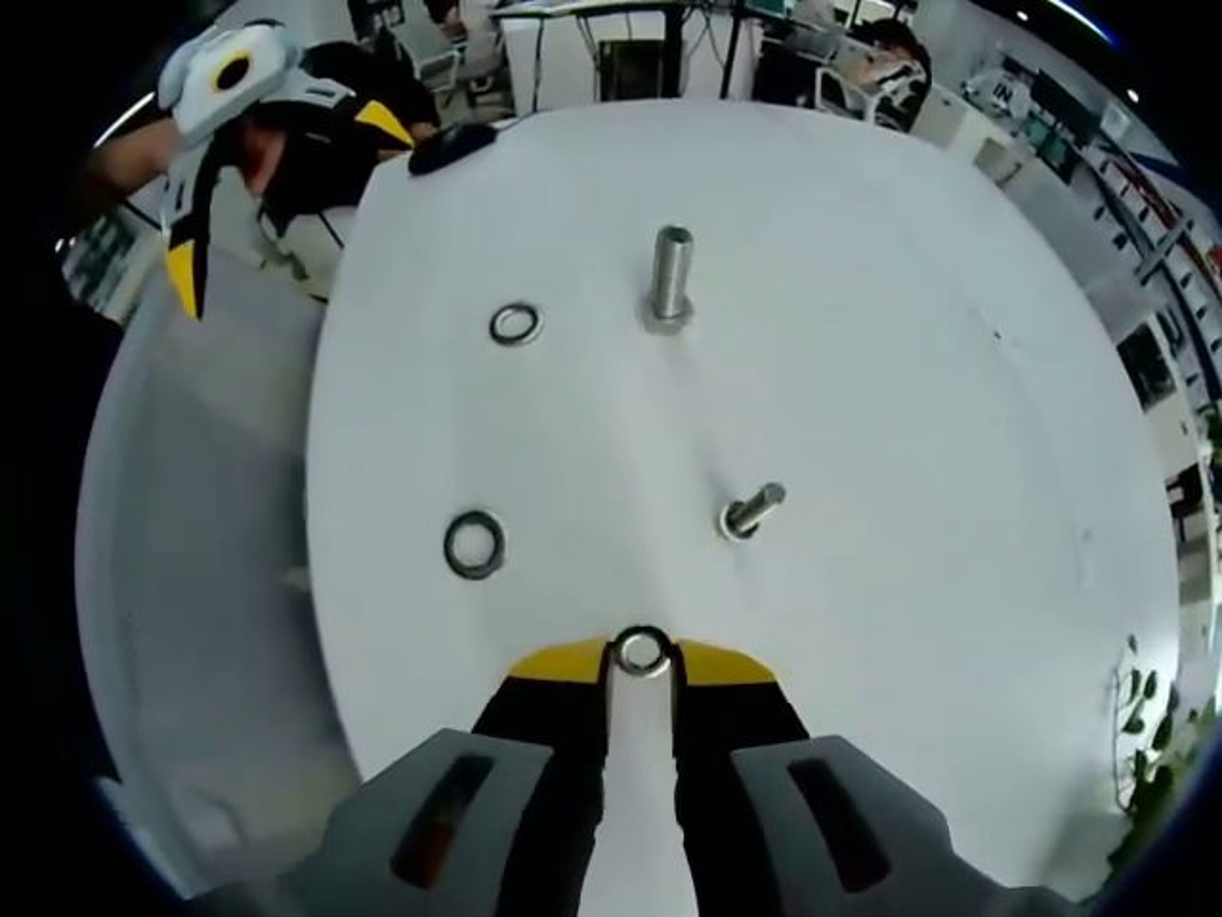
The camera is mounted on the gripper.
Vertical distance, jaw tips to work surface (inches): 2.1
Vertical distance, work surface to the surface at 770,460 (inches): 0.0
